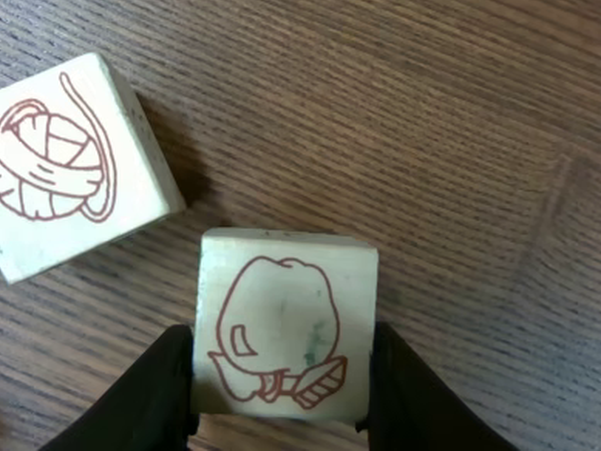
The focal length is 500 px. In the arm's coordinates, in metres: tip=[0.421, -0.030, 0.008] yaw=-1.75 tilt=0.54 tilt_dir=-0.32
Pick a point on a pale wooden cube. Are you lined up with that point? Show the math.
Pale wooden cube: at (59, 164)
Going straight down, the gripper lands at: (276, 351)
Offset right in the picture: about -0.038 m
Offset up in the picture: about 0.034 m
Picture right, in the arm's axes = (cos(yaw), sin(yaw)) = (cos(-1.75), sin(-1.75)) = (-0.178, -0.984)
Picture up, in the arm's axes = (-sin(yaw), cos(yaw)) = (0.984, -0.178)
Move = offset right * picture right + offset up * picture up = -0.038 * (-0.178, -0.984) + 0.034 * (0.984, -0.178) = (0.040, 0.031) m
New position = tip + move = (0.421, -0.030) + (0.040, 0.031) = (0.461, 0.001) m
Distance to move = sqrt(0.040^2 + 0.031^2) = 0.051 m
Lined up (within 0.02 m)? 0.051 >= 0.02, so no
